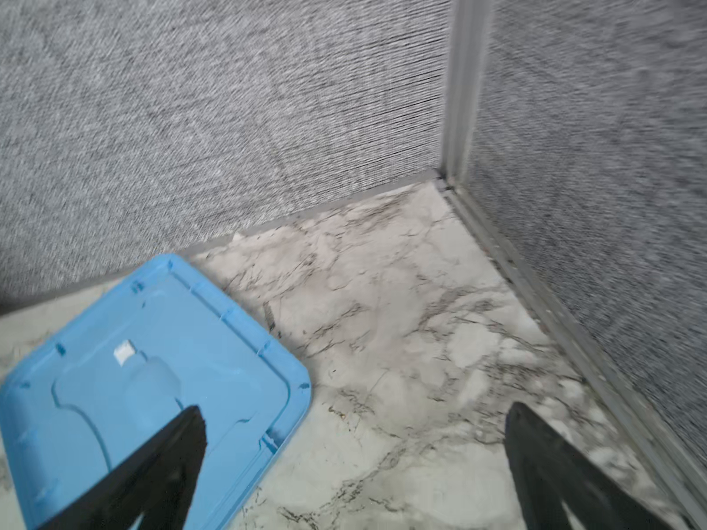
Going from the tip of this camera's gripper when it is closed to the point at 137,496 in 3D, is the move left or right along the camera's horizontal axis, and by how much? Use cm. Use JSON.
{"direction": "left", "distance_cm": 4.7}

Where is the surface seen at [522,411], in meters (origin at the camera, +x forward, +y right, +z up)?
(0.089, 0.049, -0.040)

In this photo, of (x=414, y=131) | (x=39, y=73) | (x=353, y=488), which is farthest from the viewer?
(x=414, y=131)

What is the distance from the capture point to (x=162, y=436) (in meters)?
0.079

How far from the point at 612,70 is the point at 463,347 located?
0.883ft

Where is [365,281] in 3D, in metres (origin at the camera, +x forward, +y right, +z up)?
(0.385, 0.015, -0.019)

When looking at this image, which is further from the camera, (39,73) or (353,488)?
(39,73)

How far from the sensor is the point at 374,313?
0.357 meters

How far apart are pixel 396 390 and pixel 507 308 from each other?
15.3 cm

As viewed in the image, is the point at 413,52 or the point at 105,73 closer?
the point at 105,73

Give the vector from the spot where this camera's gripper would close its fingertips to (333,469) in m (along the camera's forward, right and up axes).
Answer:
(0.177, -0.016, -0.125)

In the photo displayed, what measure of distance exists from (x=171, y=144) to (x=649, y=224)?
0.536 metres

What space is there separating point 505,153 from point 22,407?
2.161 feet

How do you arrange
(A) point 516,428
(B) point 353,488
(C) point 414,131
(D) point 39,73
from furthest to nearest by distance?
(C) point 414,131
(D) point 39,73
(B) point 353,488
(A) point 516,428

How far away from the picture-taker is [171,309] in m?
0.390

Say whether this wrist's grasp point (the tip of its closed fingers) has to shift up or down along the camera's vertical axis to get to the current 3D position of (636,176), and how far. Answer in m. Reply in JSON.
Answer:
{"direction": "up", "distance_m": 0.119}

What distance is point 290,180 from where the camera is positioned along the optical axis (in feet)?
1.564

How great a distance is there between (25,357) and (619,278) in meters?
0.687

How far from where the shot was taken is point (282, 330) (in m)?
0.360

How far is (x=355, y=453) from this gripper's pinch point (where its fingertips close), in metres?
0.215

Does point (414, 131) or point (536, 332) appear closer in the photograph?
point (536, 332)

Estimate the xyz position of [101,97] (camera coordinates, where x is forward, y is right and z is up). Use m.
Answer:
(0.340, -0.298, 0.185)

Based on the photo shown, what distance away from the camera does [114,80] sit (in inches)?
13.06

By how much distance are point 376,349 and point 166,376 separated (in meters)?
0.240

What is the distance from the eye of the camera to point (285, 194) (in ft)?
1.602

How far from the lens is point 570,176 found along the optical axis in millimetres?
317

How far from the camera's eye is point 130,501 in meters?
0.066
